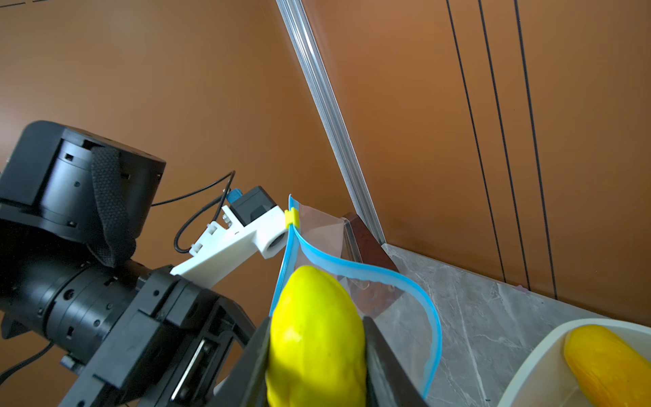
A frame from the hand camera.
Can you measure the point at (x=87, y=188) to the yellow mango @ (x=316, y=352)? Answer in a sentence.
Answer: The vector from the point at (x=87, y=188) to the yellow mango @ (x=316, y=352) has a length of 16.2 centimeters.
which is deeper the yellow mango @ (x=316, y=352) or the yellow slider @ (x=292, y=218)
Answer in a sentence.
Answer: For the yellow mango @ (x=316, y=352) versus the yellow slider @ (x=292, y=218), the deeper object is the yellow slider.
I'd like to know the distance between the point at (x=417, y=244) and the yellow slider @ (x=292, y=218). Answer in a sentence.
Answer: distance from the point at (x=417, y=244) to the yellow slider @ (x=292, y=218) is roughly 53.4 centimeters
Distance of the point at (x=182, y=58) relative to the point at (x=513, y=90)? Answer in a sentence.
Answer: distance from the point at (x=513, y=90) to the point at (x=182, y=58) is roughly 58.9 centimeters
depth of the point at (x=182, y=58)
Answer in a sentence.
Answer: In this image, the depth of the point at (x=182, y=58) is roughly 47.5 centimeters.
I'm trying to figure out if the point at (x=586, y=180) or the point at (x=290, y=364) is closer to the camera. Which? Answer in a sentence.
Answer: From the camera's viewpoint, the closer of the point at (x=586, y=180) and the point at (x=290, y=364) is the point at (x=290, y=364).
